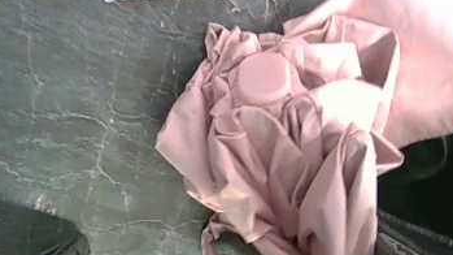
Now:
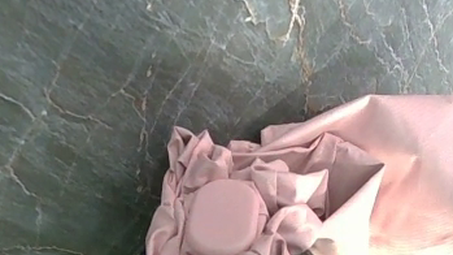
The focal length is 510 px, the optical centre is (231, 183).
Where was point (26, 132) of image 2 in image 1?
[103, 138]
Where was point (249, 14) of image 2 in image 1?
[233, 6]
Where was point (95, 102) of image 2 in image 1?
[143, 103]
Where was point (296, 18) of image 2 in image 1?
out of view
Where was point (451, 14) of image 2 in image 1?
out of view
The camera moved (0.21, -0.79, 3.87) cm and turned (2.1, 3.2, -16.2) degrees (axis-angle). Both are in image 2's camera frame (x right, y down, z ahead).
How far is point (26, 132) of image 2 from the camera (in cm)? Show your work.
Match in image 1: (103, 138)
Lens distortion: small
Without the rotation = (103, 138) rotated by (-2.1, -3.2, 16.2) degrees = (89, 118)
Shift in x = 89 - 26 = 63 px
Pixels from centre = 89 - 231 = -142 px
Depth = (focal length * move right - pixels from centre * move ahead) / shift = (510 * 0.21 - (-142) * 3.87) / 63 = (107.1 - (-549.54)) / 63 = 656.64 / 63 = 10.4 cm
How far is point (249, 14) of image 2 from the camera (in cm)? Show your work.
Match in image 1: (233, 6)
Lens distortion: small
Without the rotation = (233, 6) rotated by (-2.1, -3.2, 16.2) degrees = (251, 30)
Shift in y = 30 - 14 = 16 px
Pixels from centre = 30 - 183 = -153 px
Depth = (focal length * move down - pixels from centre * move ahead) / shift = (510 * (-0.79) - (-153) * 3.87) / 16 = (-402.9 - (-592.11)) / 16 = 189.21 / 16 = 11.8 cm
